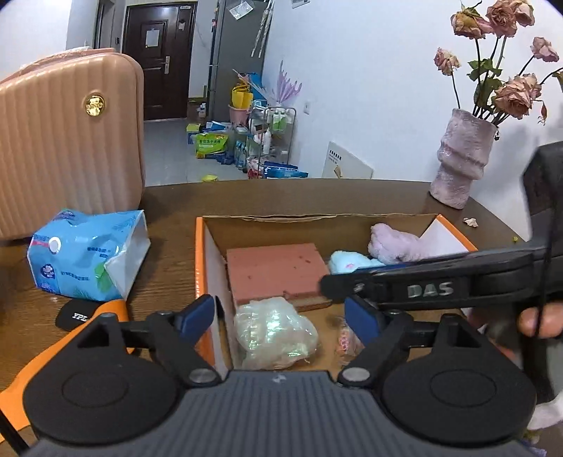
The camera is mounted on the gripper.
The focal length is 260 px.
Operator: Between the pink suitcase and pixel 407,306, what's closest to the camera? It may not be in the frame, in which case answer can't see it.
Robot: Depth-wise, of the pink suitcase and pixel 407,306, the nearer is pixel 407,306.
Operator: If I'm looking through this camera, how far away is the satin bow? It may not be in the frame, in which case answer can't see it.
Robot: can't see it
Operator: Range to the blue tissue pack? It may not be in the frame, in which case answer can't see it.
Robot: The blue tissue pack appears at a camera distance of 205mm.
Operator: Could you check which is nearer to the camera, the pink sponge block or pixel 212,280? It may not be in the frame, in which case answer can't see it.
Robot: When the pink sponge block and pixel 212,280 are compared by distance to the camera, the closer is pixel 212,280.
